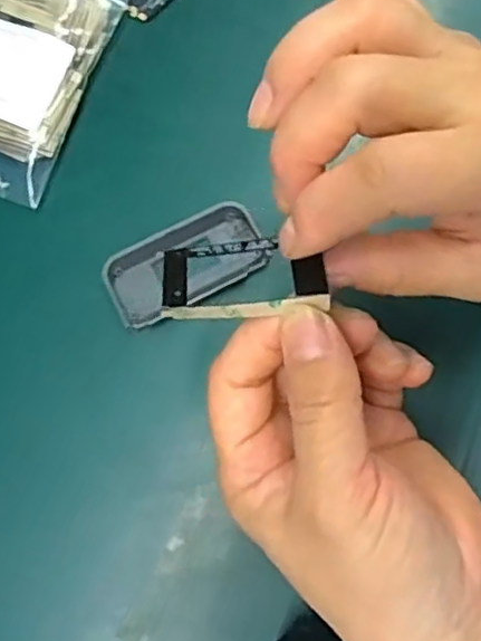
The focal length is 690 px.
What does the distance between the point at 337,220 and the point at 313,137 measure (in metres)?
0.025

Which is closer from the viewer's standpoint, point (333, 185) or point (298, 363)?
point (333, 185)

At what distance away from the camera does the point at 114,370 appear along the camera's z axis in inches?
13.08

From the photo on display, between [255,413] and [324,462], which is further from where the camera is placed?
[255,413]

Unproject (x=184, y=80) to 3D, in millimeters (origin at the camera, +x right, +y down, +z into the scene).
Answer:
(-30, -130, 367)

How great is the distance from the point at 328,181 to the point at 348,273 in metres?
0.039

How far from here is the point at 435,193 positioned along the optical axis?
0.186 m

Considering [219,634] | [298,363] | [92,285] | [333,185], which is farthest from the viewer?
[92,285]

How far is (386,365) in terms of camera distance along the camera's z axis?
23.4 centimetres

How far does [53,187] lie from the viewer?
34.2 centimetres

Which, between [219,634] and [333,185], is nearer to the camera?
[333,185]

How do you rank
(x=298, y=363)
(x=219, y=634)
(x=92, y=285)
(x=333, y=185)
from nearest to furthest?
(x=333, y=185)
(x=298, y=363)
(x=219, y=634)
(x=92, y=285)

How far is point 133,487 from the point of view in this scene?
319 mm

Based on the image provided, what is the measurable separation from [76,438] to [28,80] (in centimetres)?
17.6

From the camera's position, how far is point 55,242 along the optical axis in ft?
1.114

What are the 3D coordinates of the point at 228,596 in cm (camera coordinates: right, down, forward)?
(-0.5, 11.6, 30.6)

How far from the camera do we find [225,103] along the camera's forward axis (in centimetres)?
36.8

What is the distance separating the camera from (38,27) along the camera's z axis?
0.344 m

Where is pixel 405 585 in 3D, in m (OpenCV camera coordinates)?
(0.047, 0.075, 0.203)

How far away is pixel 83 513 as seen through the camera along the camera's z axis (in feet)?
1.032

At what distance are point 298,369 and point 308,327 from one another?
13 mm

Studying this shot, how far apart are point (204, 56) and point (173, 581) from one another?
0.263 m

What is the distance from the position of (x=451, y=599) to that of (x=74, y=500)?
171 millimetres
